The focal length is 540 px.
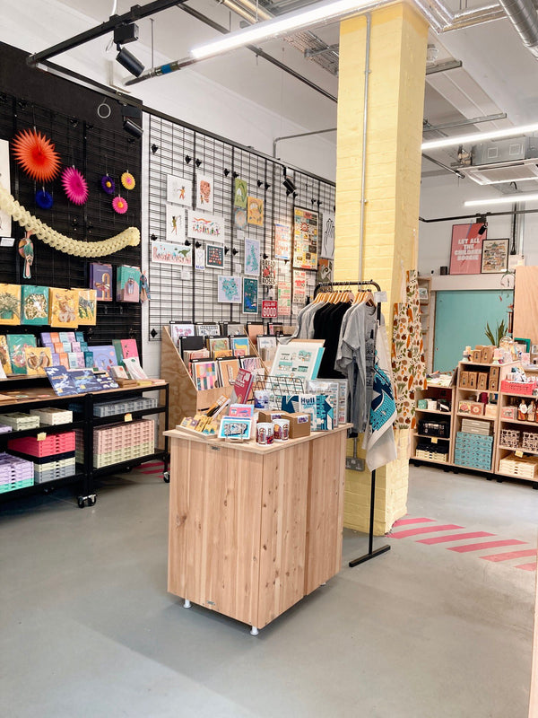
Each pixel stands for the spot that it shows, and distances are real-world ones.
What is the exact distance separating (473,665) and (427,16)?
13.7 ft

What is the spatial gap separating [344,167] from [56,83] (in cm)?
285

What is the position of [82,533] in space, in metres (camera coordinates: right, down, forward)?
(-1.43, 1.33, 4.14)

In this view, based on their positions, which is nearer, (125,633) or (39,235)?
(125,633)

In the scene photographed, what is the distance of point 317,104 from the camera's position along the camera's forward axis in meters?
7.71

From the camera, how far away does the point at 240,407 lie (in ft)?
9.61

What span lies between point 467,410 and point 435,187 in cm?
719

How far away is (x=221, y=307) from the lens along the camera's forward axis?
7.16 m

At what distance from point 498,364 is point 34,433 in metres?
4.78

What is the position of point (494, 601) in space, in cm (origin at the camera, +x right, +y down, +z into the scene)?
(139, 149, 333)

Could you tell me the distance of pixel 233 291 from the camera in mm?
7242

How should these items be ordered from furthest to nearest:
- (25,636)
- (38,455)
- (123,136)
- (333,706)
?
1. (123,136)
2. (38,455)
3. (25,636)
4. (333,706)

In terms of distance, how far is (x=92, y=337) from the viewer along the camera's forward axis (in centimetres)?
550

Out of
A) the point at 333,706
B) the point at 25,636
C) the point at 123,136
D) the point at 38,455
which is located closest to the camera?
the point at 333,706

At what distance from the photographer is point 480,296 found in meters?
11.3

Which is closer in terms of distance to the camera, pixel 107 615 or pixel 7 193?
pixel 107 615

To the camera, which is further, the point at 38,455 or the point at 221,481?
the point at 38,455

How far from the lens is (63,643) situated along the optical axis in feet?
8.96

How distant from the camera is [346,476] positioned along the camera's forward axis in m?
4.53

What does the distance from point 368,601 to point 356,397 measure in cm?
133

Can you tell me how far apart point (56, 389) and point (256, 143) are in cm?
485

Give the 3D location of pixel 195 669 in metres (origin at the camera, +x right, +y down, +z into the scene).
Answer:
(-0.35, 1.47, 2.58)

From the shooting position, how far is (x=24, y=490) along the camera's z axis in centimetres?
423
